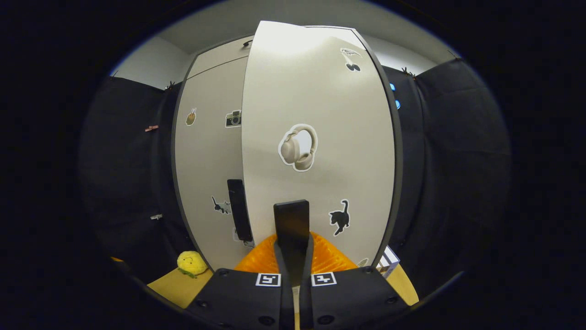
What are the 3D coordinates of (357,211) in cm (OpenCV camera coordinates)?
(8.1, 6.1, 16.7)

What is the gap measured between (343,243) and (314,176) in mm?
115

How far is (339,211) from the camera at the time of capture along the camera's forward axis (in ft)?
0.530

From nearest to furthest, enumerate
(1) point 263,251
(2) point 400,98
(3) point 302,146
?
1. (1) point 263,251
2. (3) point 302,146
3. (2) point 400,98

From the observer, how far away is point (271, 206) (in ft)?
0.459

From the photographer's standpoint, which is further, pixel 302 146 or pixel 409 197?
pixel 409 197

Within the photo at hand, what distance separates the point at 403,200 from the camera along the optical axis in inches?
22.11

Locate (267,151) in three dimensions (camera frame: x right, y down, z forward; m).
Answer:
(-0.025, -0.018, 0.137)

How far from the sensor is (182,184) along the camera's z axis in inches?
8.91

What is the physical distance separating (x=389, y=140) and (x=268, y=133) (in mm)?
158

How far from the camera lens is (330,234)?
16.1cm

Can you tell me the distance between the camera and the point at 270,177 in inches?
5.49

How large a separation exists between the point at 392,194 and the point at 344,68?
0.691 ft

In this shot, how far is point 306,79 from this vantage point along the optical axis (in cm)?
13.8

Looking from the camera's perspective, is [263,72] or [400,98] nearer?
[263,72]

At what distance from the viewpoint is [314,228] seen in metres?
0.156

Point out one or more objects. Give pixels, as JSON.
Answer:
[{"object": "yellow plush toy", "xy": [190, 264]}]

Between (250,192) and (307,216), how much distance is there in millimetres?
61
